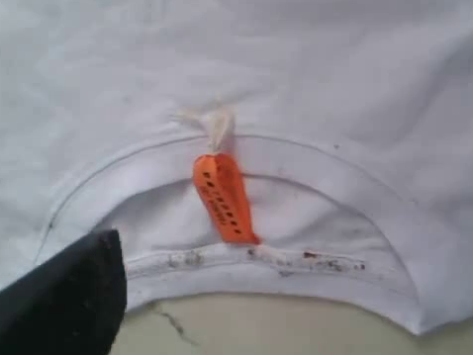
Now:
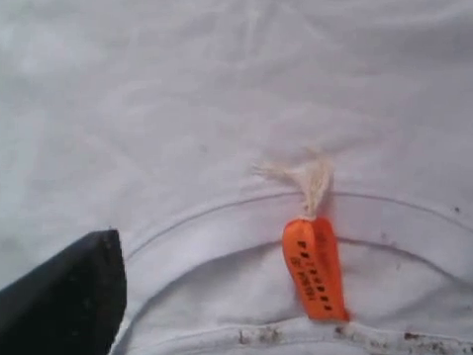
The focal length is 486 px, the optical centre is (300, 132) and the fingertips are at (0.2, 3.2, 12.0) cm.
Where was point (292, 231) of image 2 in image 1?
[199, 165]
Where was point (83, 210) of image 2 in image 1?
[30, 154]
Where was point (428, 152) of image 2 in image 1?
[310, 100]
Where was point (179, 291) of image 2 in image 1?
[115, 222]
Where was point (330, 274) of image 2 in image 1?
[237, 203]
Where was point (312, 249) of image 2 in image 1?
[215, 179]
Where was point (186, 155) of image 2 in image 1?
[112, 105]
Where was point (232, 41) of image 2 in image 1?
[143, 8]
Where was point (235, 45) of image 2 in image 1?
[146, 12]
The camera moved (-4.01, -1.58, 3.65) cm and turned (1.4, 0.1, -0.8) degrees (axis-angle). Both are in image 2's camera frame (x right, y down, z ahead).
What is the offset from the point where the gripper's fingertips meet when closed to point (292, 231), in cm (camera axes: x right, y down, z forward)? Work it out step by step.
In image 1: (199, 165)
Lens distortion: small
Corrected for the turn = (199, 165) rotated by (-1.4, -0.1, 0.8) degrees = (197, 176)
Disparity in x = 197 − 292 = -95 px
Pixels from centre = 197 − 300 = -103 px
Depth = (focal length × move right − pixels from centre × move ahead) / disparity = (486 × (-4.01) − (-103) × 3.65) / (-95) = (-1948.86 − (-375.95)) / (-95) = -1572.91 / (-95) = 16.6 cm
Right of the camera = (x − centre x) × depth / focal length = (292 − 300) × 16.6 / 486 = -0.3 cm
Down from the camera = (y − centre y) × depth / focal length = (231 − 132) × 16.6 / 486 = 3.4 cm
Offset = (right, down, depth) − fingertips = (-0.3, 3.4, 16.6) − (0.2, 3.2, 12.0) = (-0.5, 0.2, 4.6) cm
Between the fingers? no
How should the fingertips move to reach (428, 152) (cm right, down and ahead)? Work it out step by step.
In image 1: (310, 100)
Lens distortion: small
Corrected for the turn = (310, 100) rotated by (-1.4, -0.1, 0.8) degrees = (310, 112)
Disparity in x = 310 − 428 = -118 px
Pixels from centre = 310 − 300 = 10 px
Depth = (focal length × move right − pixels from centre × move ahead) / disparity = (486 × (-4.01) − 10 × 3.65) / (-118) = (-1948.86 − 36.5) / (-118) = -1985.36 / (-118) = 16.8 cm
Right of the camera = (x − centre x) × depth / focal length = (428 − 300) × 16.8 / 486 = 4.4 cm
Down from the camera = (y − centre y) × depth / focal length = (152 − 132) × 16.8 / 486 = 0.7 cm
Offset = (right, down, depth) − fingertips = (4.4, 0.7, 16.8) − (0.2, 3.2, 12.0) = (4.2, -2.5, 4.8) cm
Between the fingers? no
